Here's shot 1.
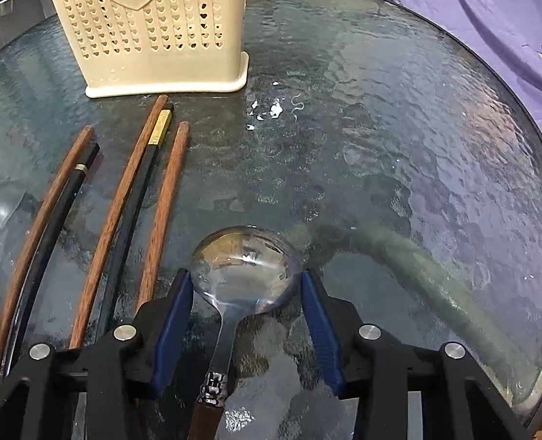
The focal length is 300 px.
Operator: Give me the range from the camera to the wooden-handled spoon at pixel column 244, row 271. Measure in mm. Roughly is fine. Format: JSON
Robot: {"answer_mm": 117}
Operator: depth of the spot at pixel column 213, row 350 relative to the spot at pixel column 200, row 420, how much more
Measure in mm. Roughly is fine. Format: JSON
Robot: {"answer_mm": 27}
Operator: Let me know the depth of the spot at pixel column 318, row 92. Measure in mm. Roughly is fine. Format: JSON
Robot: {"answer_mm": 210}
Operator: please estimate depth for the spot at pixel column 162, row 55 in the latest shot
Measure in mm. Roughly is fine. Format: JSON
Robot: {"answer_mm": 173}
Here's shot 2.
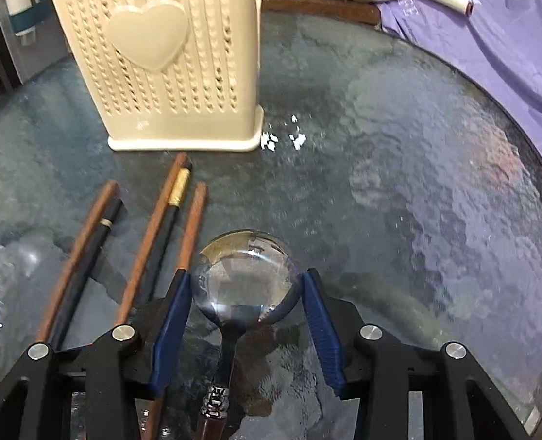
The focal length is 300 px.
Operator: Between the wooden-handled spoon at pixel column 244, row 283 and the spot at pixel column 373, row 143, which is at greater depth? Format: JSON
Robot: {"answer": "spot at pixel column 373, row 143"}
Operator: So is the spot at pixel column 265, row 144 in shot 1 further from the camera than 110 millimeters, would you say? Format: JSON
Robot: {"answer": true}
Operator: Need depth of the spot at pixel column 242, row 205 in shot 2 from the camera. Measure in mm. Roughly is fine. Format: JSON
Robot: {"answer_mm": 197}
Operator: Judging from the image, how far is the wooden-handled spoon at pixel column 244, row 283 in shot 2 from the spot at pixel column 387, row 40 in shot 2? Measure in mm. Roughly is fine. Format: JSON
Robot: {"answer_mm": 483}
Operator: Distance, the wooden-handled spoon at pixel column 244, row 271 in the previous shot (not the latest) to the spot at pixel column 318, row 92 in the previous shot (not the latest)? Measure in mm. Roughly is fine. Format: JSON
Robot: {"answer_mm": 156}
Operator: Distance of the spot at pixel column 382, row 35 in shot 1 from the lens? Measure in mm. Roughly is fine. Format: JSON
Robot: {"answer_mm": 288}
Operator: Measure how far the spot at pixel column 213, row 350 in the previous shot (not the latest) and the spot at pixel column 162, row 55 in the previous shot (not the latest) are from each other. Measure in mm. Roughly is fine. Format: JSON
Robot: {"answer_mm": 184}
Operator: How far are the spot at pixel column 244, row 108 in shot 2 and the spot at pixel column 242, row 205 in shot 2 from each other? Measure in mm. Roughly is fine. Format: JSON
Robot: {"answer_mm": 68}
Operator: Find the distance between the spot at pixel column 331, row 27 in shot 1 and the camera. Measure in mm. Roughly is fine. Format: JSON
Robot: {"answer_mm": 286}
